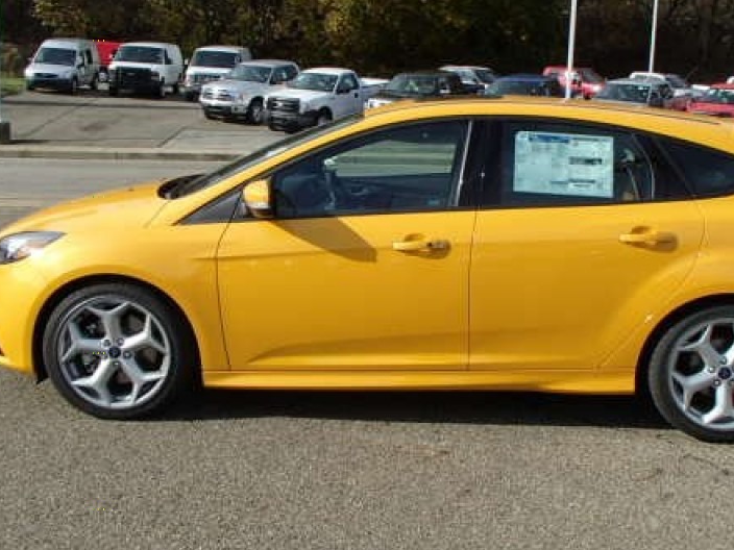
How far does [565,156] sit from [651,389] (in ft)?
3.80

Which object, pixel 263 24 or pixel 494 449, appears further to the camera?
pixel 263 24

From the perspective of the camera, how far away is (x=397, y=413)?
472cm

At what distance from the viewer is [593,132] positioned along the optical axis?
441cm

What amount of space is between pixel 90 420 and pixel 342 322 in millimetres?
1290

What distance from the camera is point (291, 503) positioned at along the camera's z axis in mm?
3754

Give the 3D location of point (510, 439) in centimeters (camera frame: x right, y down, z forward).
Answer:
(67, 76, 441)

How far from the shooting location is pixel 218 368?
4.50 meters

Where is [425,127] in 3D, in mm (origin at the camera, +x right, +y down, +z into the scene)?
(279, -698, 4444)

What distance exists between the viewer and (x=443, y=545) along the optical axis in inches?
136

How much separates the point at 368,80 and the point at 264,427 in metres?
30.2

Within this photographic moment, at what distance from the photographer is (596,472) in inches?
160

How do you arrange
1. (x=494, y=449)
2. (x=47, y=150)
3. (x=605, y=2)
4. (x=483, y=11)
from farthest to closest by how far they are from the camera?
(x=605, y=2), (x=483, y=11), (x=47, y=150), (x=494, y=449)

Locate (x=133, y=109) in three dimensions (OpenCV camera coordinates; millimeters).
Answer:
(-7077, -5036, 29005)

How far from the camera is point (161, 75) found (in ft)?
106

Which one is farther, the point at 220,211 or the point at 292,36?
the point at 292,36

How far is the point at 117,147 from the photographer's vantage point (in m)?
21.8

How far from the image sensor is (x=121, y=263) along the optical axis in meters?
4.40

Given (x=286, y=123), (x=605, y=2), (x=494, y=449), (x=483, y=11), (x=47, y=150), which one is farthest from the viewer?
(x=605, y=2)

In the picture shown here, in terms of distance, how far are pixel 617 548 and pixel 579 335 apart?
116cm

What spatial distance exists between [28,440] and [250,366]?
102 cm

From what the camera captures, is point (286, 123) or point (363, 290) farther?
point (286, 123)

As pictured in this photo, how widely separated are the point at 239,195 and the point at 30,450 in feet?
4.73
